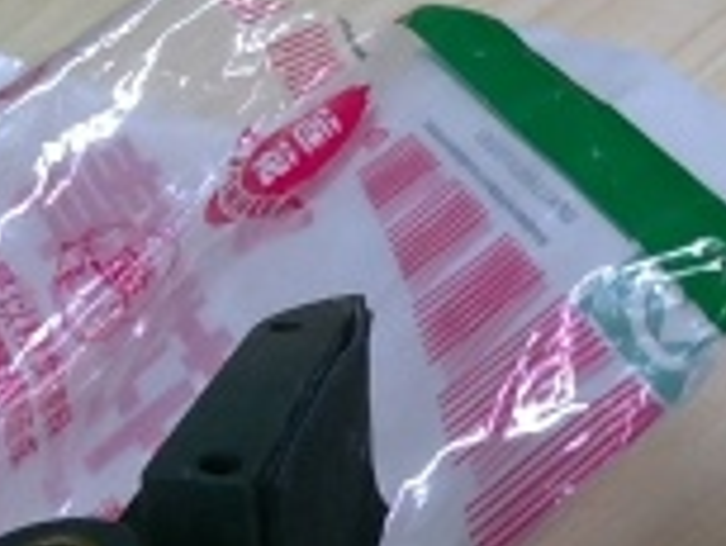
Q1. Please tell me the depth of the spot at <647, 68> as seen from the camera.
A1. The spot at <647, 68> sits 14.4 centimeters from the camera.

Q2. Please tell me the depth of the spot at <695, 2> as seen from the camera.
A2. The spot at <695, 2> sits 20.2 centimeters from the camera.

Q3. Please tell me the depth of the spot at <87, 263> as seen from the camera.
A3. The spot at <87, 263> sits 16.1 centimeters from the camera.

Q4. Please tell me the depth of the spot at <657, 515> as seen from the camera.
A4. The spot at <657, 515> sits 14.2 centimeters from the camera.

Q5. Please tell me the depth of the spot at <714, 282> as seen from the camera.
A5. The spot at <714, 282> sits 11.4 centimeters from the camera.

Q6. Please tell me the depth of the spot at <334, 235> as seen from the camera.
A6. The spot at <334, 235> sits 14.4 centimeters from the camera.

